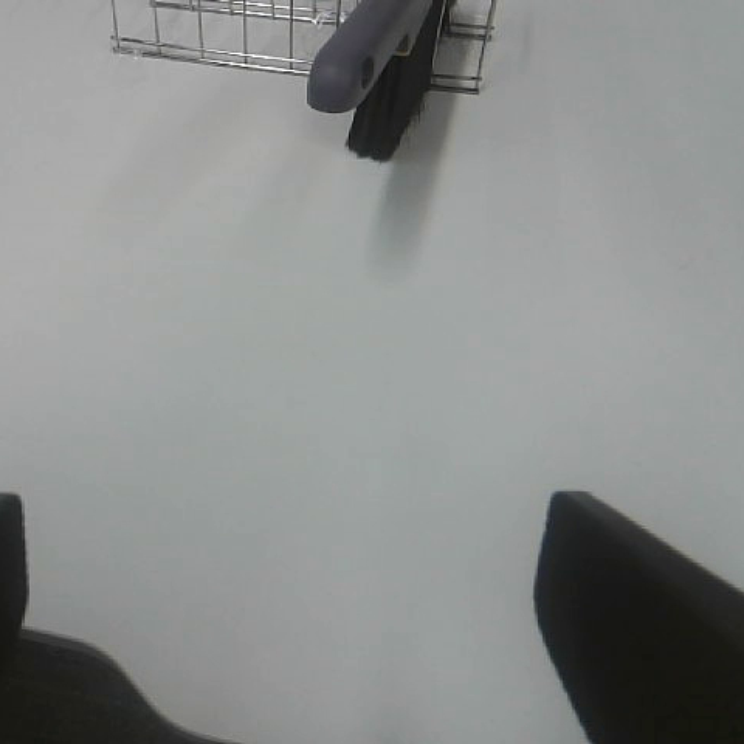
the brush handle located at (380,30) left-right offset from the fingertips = 5.5cm to the right.
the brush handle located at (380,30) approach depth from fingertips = 31.7cm.
